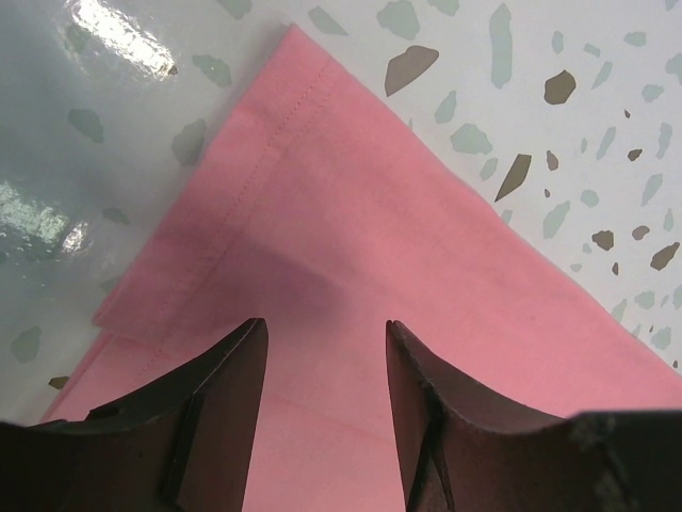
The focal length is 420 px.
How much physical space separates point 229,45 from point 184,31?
0.014 m

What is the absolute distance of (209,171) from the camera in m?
0.145

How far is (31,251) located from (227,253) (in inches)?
2.45

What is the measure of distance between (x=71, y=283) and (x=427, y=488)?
13.1cm

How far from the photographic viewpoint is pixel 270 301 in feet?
0.549

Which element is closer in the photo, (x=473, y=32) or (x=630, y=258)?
(x=473, y=32)

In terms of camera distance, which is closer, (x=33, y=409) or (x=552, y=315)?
(x=33, y=409)

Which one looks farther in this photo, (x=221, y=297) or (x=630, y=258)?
(x=630, y=258)

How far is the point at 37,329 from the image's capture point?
0.463 ft

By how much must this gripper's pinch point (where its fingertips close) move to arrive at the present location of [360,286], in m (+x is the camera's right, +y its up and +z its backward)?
(0.014, 0.013, -0.033)

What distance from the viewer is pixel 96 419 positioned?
0.217ft

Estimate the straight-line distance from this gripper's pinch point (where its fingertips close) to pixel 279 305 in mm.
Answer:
29

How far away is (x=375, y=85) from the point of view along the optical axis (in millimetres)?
160

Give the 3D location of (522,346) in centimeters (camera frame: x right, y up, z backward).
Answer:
(9.7, -4.8, -23.0)

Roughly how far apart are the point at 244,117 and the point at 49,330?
0.100 metres

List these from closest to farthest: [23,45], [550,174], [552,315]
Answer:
[23,45] → [550,174] → [552,315]

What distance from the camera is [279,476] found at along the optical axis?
0.195 metres

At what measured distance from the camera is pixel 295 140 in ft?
0.495

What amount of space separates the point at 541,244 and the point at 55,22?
21.7 centimetres

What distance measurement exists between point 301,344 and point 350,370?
0.029m

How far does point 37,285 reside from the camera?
138 mm

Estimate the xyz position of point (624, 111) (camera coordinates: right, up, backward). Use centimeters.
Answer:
(14.1, 7.5, -20.9)

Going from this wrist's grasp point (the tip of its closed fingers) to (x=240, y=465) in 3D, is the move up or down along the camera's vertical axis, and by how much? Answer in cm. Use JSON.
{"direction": "down", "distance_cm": 3.0}

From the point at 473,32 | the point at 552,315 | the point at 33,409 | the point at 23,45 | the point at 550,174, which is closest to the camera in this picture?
the point at 23,45

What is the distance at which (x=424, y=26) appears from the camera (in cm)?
16.0

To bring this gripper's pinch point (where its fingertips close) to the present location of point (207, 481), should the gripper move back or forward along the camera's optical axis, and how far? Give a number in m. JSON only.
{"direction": "back", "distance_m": 0.066}

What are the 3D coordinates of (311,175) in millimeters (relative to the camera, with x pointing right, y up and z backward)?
(-14, 32, -158)
